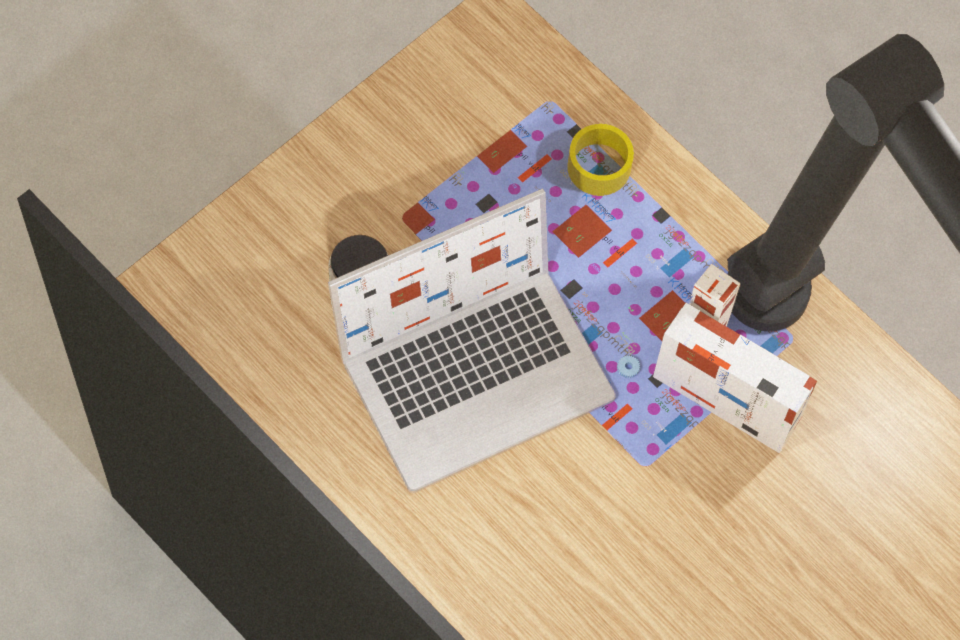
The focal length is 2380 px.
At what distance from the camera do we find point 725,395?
10.555 ft

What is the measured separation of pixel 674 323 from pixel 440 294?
0.329m

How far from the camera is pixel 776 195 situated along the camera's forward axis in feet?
14.005

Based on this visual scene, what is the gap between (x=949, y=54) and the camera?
4.399 meters

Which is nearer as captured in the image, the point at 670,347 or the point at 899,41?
the point at 899,41

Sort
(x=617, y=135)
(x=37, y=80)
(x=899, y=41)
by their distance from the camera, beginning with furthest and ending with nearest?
(x=37, y=80)
(x=617, y=135)
(x=899, y=41)

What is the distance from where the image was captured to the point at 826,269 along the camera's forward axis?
13.821 ft

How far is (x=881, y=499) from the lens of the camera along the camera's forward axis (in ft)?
10.656

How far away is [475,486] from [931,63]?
2.979 feet

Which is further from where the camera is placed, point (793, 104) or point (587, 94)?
point (793, 104)

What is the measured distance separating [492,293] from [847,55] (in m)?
1.331

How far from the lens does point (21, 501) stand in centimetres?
398.7

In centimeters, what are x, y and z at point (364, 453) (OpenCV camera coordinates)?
(-15.8, 18.2, 324.9)

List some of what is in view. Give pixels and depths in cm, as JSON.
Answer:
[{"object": "gear", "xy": [631, 362], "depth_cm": 330.8}]

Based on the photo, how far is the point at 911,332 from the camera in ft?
13.677

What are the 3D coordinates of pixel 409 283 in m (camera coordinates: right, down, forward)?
(-0.095, -0.049, 3.208)

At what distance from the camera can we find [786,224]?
3084 mm

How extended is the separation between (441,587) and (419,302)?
39.1 centimetres
